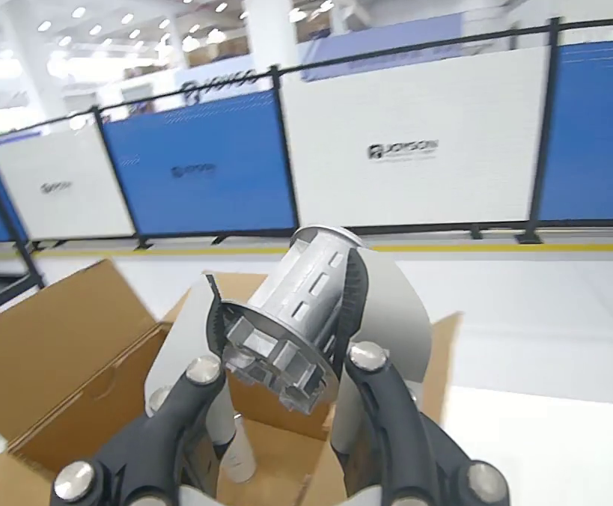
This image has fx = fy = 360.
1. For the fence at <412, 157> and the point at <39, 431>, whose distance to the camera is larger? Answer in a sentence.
Looking at the fence at <412, 157> and the point at <39, 431>, the one further back is the fence at <412, 157>.
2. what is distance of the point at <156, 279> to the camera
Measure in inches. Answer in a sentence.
The z-distance from the camera to the point at <156, 279> is 96.2in.
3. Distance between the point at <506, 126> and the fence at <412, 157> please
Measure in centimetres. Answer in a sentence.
The direct distance between the point at <506, 126> and the fence at <412, 157> works out to 53.8cm.
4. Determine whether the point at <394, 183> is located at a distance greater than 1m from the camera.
yes
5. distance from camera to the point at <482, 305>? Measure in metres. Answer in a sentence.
The camera sees the point at <482, 305> at a depth of 1.695m.
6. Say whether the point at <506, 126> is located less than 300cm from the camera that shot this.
yes
